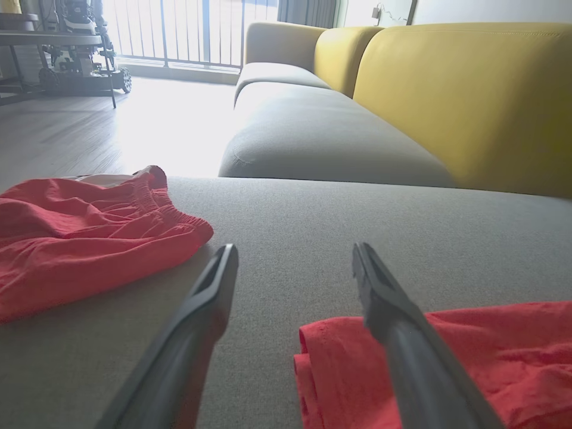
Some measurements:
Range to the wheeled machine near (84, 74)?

Approximately 2.15 metres.

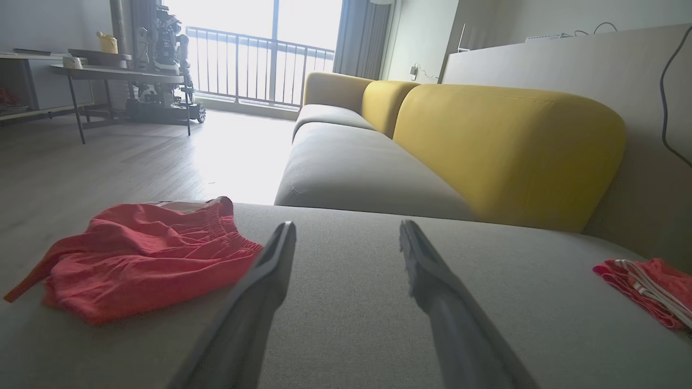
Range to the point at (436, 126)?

Approximately 1.10 metres.

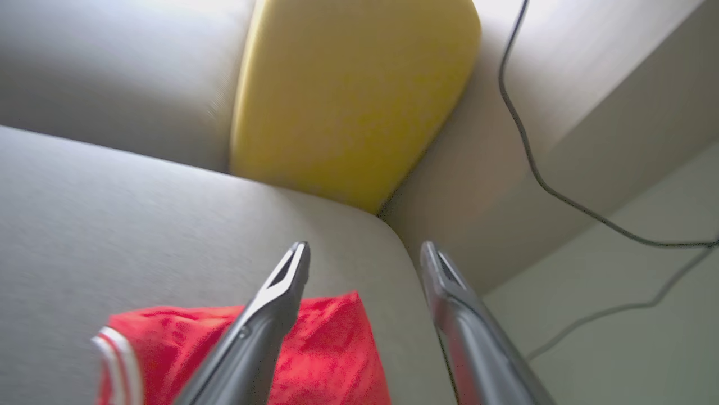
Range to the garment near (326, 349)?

Approximately 0.25 metres.

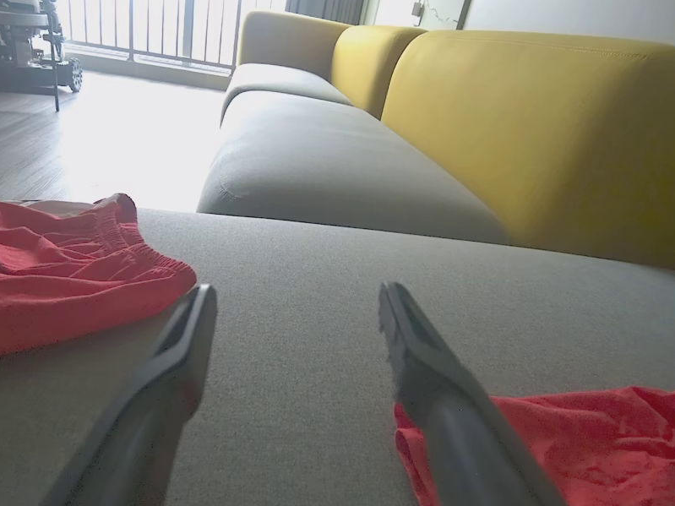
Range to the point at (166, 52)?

Approximately 3.06 metres.

